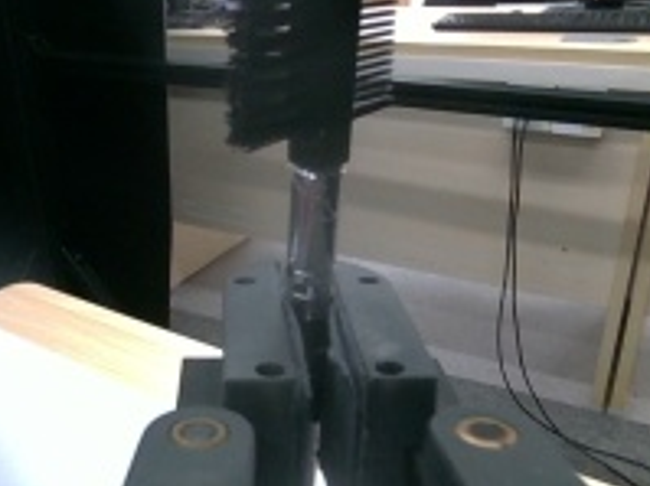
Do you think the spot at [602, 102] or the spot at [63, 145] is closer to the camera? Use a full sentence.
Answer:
Checking the spot at [602, 102] against the spot at [63, 145], the one with less depth is the spot at [602, 102].
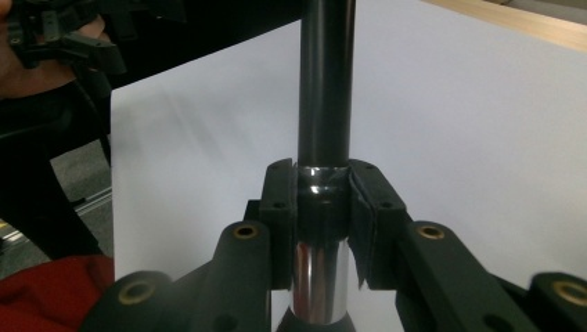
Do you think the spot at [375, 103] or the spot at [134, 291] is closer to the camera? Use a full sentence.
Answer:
Checking the spot at [375, 103] against the spot at [134, 291], the one with less depth is the spot at [134, 291].
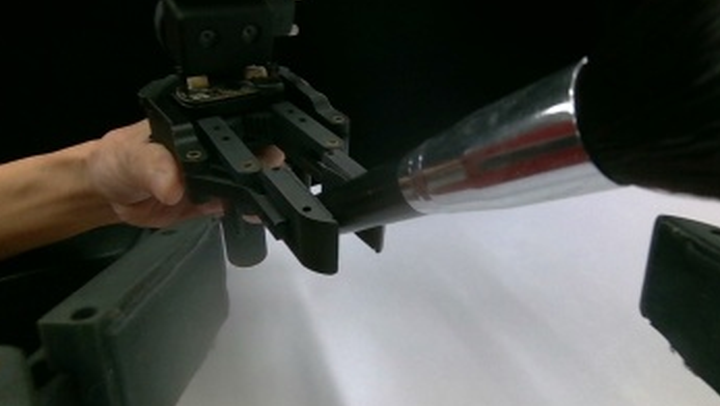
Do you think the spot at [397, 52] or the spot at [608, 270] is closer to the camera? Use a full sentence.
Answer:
Checking the spot at [397, 52] against the spot at [608, 270], the one with less depth is the spot at [608, 270].
